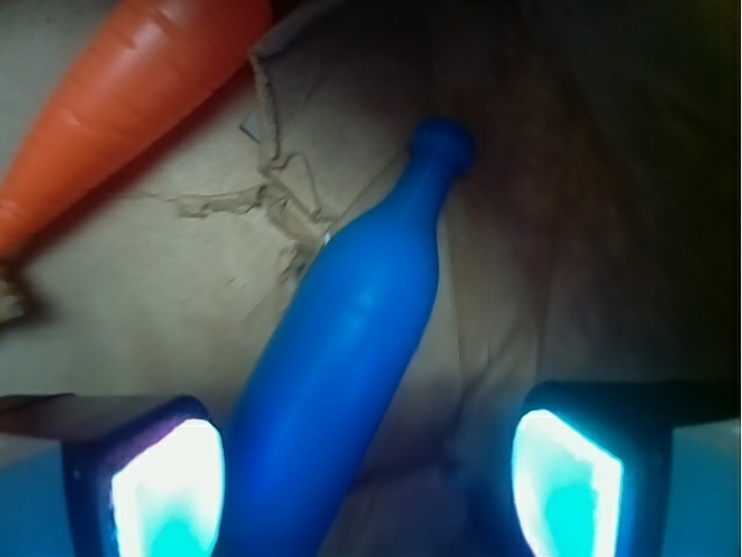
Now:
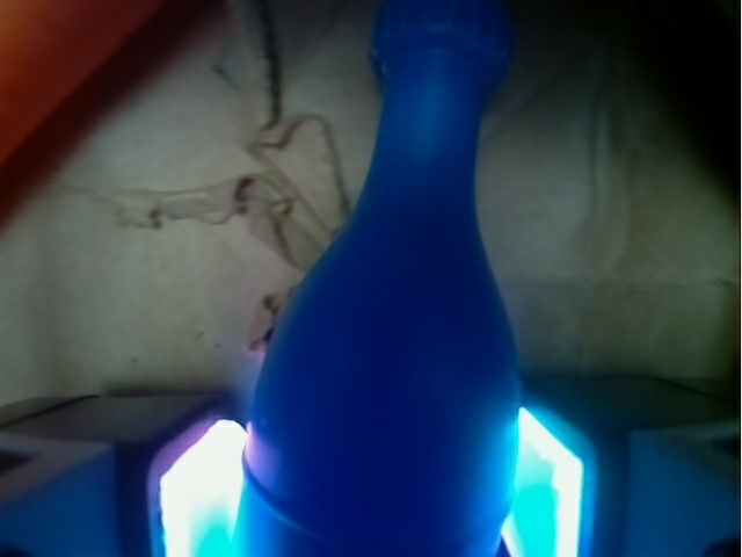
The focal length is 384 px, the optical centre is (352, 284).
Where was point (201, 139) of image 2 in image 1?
[232, 166]
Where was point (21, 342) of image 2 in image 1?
[103, 295]
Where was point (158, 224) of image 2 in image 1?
[204, 215]
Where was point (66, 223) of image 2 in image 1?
[142, 215]
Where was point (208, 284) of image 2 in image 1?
[236, 250]
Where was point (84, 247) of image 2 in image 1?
[154, 230]
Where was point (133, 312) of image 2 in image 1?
[187, 270]
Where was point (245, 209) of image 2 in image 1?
[260, 204]
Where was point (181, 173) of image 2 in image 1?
[220, 185]
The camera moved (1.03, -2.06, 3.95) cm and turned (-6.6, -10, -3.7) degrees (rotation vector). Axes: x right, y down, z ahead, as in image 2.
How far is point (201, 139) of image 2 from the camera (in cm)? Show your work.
Same point in image 1: (232, 166)
Lens distortion: small
Without the rotation = (232, 166) rotated by (6.6, 10, 3.7) degrees = (308, 115)
Parallax in x = 308 − 201 = 107 px
Pixels from centre = 308 − 352 = -44 px
Depth = (focal length × move right − pixels from centre × move ahead) ÷ parallax = (384 × 1.03 − (-44) × 3.95) ÷ 107 = (395.52 − (-173.8)) ÷ 107 = 569.32 ÷ 107 = 5.3 cm
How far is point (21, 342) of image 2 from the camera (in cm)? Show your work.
Same point in image 1: (103, 295)
Lens distortion: too large to triangulate
Depth ≈ 5.7 cm
